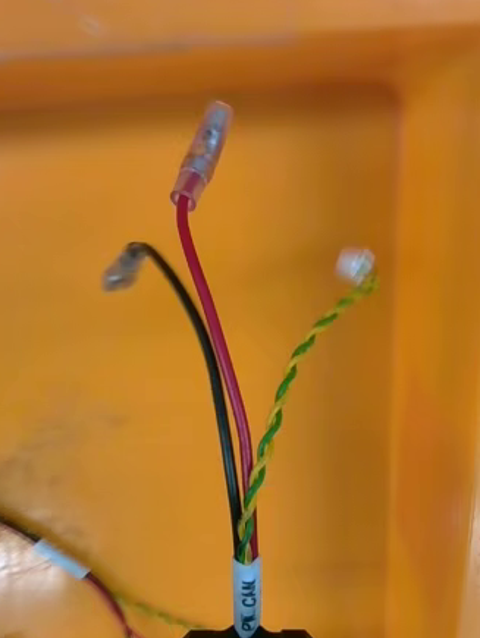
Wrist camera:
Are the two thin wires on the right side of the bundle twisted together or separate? Twisted together
Does the gap between the lens and the orange bin floor at pixel (x=56, y=338) exceed 30 cm? (yes/no) no
Is point (x=320, y=113) further away from the camera than point (x=201, y=486)? (yes/no) no
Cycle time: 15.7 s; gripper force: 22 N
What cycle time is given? The cycle time given is 15.7 s.
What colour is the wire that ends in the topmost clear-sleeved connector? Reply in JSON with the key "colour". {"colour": "red"}
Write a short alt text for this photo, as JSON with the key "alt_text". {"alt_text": "A labelled bundle of wires with connectors on their ends, spread out over an orange surface"}
